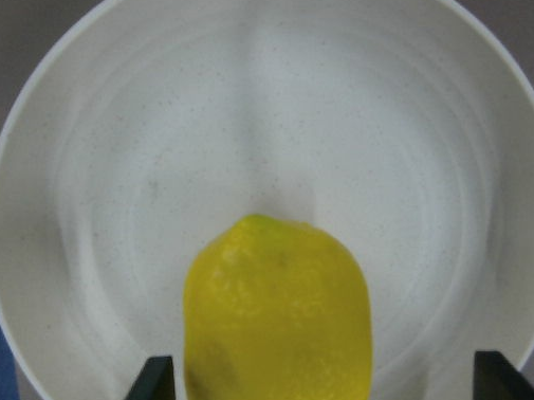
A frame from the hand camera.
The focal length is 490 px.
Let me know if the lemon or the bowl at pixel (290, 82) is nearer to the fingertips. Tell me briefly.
The nearer one: the lemon.
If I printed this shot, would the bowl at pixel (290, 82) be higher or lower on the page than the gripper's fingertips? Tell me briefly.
In the shot, the bowl at pixel (290, 82) appears higher than the gripper's fingertips.
